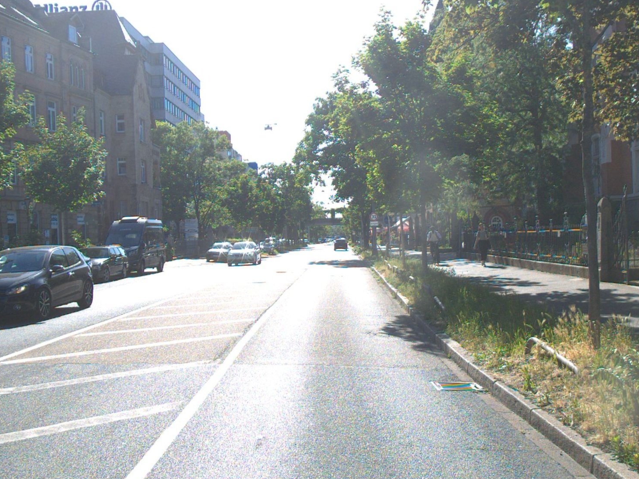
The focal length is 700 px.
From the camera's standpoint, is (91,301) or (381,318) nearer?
(381,318)

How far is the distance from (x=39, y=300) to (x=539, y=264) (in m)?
15.5

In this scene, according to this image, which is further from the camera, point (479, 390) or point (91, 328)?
point (91, 328)

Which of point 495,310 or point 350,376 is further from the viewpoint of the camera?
point 495,310

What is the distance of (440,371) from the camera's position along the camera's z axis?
28.1 ft

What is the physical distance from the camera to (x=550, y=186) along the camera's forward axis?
116ft

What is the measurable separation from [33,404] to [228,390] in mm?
1878

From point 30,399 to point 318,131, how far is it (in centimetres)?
4702

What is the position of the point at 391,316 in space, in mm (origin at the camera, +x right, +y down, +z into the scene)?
(1466, 1495, 14304)

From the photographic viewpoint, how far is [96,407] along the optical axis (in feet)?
21.6

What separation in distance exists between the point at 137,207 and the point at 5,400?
55065mm

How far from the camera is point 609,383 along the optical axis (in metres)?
5.22

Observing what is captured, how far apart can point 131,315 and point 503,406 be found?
9.69 meters

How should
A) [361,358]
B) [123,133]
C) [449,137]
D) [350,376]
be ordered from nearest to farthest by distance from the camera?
[350,376] → [361,358] → [449,137] → [123,133]

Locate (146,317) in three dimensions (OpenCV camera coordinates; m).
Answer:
(-3.50, 1.50, 14.11)

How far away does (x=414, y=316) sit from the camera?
14164 millimetres

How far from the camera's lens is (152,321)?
1343cm

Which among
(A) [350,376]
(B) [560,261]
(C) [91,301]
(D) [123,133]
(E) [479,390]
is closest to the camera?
(E) [479,390]

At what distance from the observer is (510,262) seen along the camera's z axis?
26.9 meters

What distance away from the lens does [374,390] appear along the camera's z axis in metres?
7.37

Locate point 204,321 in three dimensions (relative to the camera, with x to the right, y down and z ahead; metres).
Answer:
(-2.16, 1.48, 13.17)

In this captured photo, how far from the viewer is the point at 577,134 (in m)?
35.9

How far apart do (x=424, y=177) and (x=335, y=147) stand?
105ft
